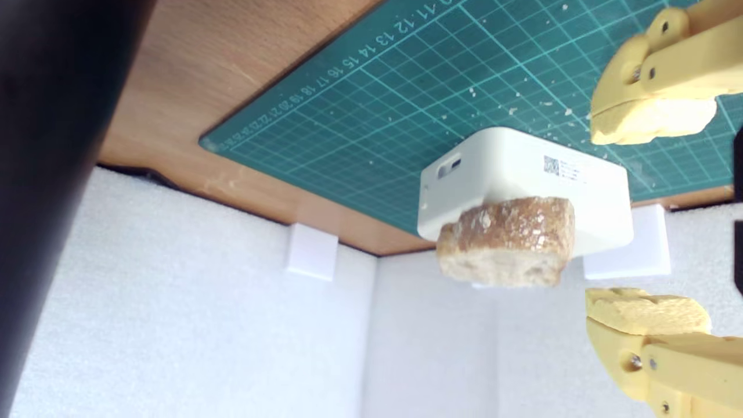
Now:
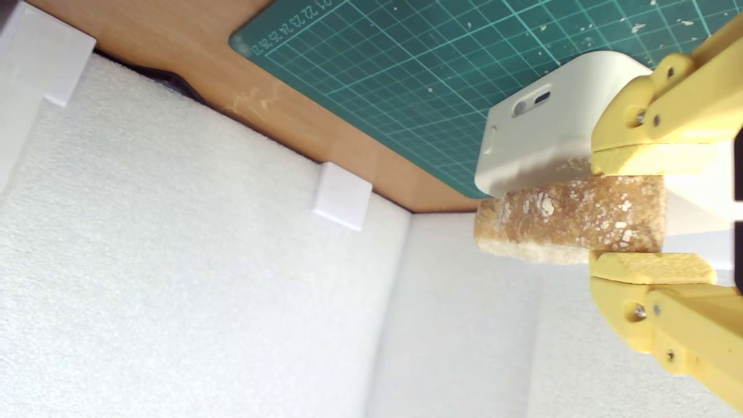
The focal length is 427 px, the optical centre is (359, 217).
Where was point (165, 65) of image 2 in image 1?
[141, 163]
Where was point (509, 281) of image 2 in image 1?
[468, 308]
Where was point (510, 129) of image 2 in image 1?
[438, 188]
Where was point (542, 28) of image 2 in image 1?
[443, 117]
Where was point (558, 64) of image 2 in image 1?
[463, 138]
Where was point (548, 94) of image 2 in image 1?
[459, 161]
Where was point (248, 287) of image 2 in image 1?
[234, 349]
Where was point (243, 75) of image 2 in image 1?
[212, 164]
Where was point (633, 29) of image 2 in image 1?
[509, 112]
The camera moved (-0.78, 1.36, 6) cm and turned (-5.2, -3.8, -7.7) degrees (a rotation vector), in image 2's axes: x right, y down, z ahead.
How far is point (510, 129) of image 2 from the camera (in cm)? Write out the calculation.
In image 1: (438, 188)
Lens distortion: small
With the camera's turn undone = (438, 188) rotated by (5.2, 3.8, 7.7) degrees = (474, 161)
Shift in x = 474 - 510 = -36 px
Pixels from centre = 474 - 359 = 115 px
Depth = (focal length · move right - pixels from centre · move ahead) / shift = (427 · (-0.78) - 115 · 6) / (-36) = (-333.06 - 690) / (-36) = -1023.06 / (-36) = 28.4 cm
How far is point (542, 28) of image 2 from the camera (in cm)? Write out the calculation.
In image 1: (443, 117)
Lens distortion: small
With the camera's turn undone = (443, 117) rotated by (5.2, 3.8, 7.7) degrees = (491, 88)
Shift in y = 88 - 28 = 60 px
Pixels from centre = 88 - 217 = -129 px
Depth = (focal length · move down - pixels from centre · move ahead) / shift = (427 · 1.36 - (-129) · 6) / 60 = (580.72 - (-774)) / 60 = 1354.72 / 60 = 22.6 cm
